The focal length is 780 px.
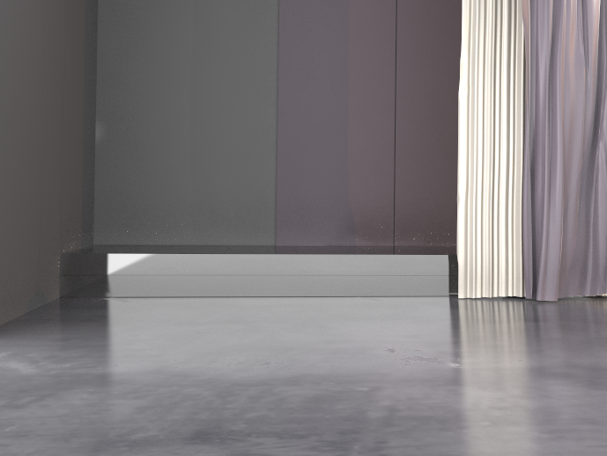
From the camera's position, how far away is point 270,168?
6.55 m

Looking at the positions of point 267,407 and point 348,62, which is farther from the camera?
point 348,62

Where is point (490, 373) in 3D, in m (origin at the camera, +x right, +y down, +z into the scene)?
(0.74, 0.58, 3.09)

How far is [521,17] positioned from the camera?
541 centimetres

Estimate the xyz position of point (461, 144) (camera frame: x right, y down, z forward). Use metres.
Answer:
(1.12, -0.59, 5.45)

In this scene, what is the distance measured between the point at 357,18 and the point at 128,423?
482 cm

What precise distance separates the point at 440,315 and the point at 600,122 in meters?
1.98

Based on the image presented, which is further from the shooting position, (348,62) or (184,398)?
(348,62)

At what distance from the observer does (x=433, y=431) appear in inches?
91.4

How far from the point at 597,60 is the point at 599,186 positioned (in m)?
0.90

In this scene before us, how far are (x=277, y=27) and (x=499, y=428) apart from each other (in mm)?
4814

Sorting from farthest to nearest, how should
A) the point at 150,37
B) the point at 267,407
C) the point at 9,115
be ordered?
the point at 150,37
the point at 9,115
the point at 267,407

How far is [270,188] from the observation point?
21.5ft

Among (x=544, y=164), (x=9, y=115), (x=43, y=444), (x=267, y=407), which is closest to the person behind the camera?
(x=43, y=444)

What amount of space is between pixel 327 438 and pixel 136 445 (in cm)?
53

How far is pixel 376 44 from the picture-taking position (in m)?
6.53

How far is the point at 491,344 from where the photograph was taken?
12.2ft

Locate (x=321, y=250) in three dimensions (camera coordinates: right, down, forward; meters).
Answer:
(0.14, 0.17, 5.93)

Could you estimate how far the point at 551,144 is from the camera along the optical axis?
532 cm

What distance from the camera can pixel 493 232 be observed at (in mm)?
5469

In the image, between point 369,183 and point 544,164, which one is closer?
point 544,164

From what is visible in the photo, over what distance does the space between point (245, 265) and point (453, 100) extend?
2396 mm

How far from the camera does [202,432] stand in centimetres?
234
